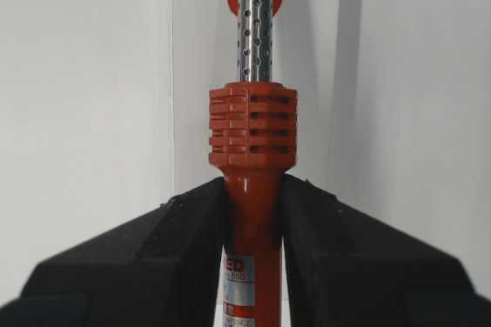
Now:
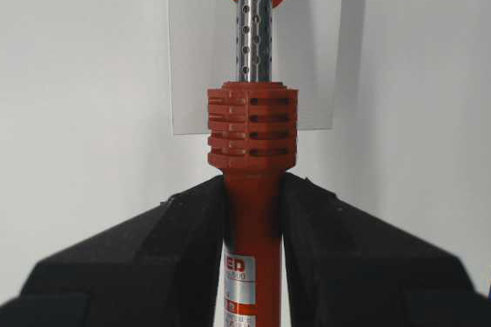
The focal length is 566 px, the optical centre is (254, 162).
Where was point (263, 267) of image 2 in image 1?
moved
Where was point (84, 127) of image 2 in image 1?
hidden
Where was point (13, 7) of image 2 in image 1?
[35, 171]
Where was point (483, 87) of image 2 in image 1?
[465, 231]
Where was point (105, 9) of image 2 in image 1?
[118, 171]
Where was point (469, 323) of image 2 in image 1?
on the gripper
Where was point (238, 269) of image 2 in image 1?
moved
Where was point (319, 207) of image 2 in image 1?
on the gripper
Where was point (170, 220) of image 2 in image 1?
on the gripper
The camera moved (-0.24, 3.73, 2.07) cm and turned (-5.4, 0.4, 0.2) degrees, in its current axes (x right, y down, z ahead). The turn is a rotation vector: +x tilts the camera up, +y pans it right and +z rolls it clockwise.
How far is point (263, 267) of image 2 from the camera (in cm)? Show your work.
In image 1: it moved, so can't triangulate
Estimated depth ~ 15.3 cm
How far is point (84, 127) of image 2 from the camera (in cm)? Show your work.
In image 1: hidden, so can't triangulate
Estimated depth ~ 21.8 cm
